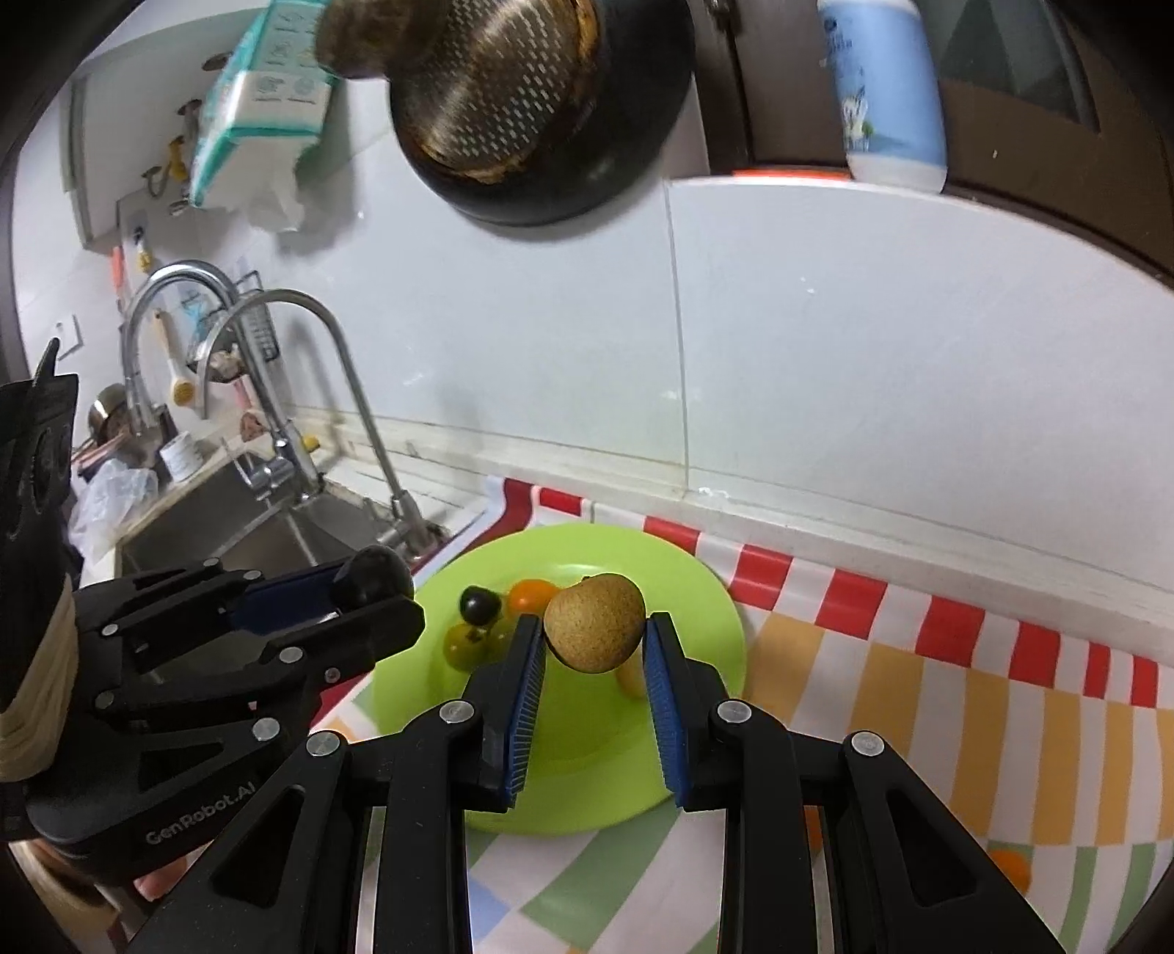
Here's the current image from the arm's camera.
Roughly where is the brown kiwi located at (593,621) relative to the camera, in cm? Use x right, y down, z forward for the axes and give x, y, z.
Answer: (0.0, 2.9, 11.0)
